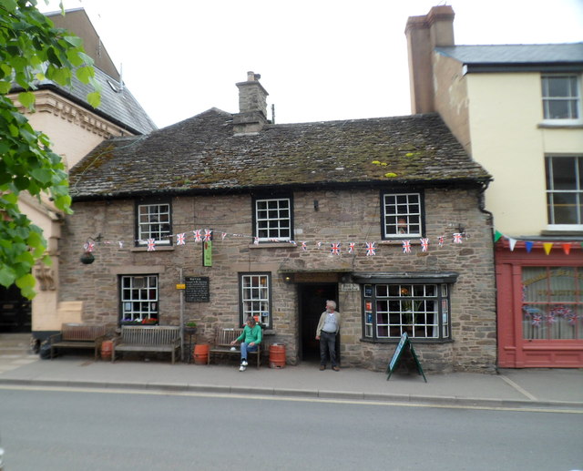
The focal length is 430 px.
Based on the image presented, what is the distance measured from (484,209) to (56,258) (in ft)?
41.6

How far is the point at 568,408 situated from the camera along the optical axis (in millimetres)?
8680

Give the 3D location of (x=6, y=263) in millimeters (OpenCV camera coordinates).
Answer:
(-2312, 229, 3463)

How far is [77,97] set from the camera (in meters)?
15.4

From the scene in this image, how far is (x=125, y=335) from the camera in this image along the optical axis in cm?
1273

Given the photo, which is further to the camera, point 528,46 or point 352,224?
point 528,46

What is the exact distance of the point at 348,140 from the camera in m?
14.3

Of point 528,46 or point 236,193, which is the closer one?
point 236,193

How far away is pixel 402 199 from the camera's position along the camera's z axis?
12.0 m

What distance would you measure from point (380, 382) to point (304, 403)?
88.6 inches

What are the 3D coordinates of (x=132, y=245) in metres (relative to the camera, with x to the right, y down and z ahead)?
(-4.86, 0.31, 13.03)

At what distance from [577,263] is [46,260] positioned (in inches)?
496

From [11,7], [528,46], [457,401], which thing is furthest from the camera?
[528,46]

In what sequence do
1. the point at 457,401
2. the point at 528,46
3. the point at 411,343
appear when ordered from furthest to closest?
the point at 528,46 > the point at 411,343 > the point at 457,401

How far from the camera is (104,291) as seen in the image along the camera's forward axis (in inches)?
518

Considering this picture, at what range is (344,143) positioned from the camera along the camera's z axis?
1410 centimetres

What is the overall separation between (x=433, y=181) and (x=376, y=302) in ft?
11.6

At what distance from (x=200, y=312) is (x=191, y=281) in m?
0.97

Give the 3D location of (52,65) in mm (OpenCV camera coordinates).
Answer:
(-2173, -1548, 3875)

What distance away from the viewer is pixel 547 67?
39.0 feet

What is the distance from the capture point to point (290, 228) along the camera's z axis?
481 inches

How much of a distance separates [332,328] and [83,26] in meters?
17.4
